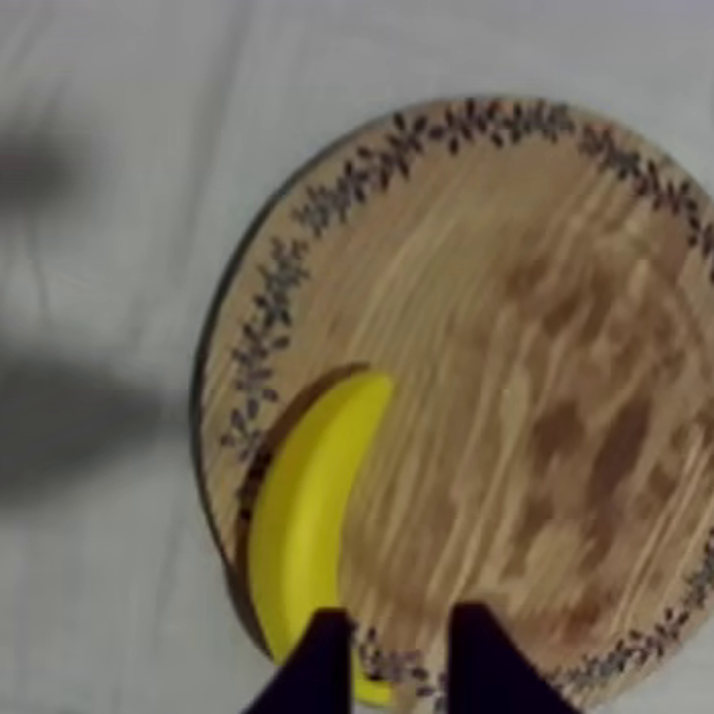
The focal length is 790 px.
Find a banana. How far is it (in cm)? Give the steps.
Pixel: (309, 477)
Edge pixels: (258, 500), (341, 520)
Span in pixels = √((341 − 258)² + (520 − 500)²) = 85 px
Physical span ≈ 3.8 cm
Distance from the camera = focal length × physical span ÷ span in pixels = 790 × 3.8 ÷ 85 = 35.3 cm
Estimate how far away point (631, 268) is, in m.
0.408
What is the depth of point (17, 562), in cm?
33.0
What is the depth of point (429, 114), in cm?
37.4
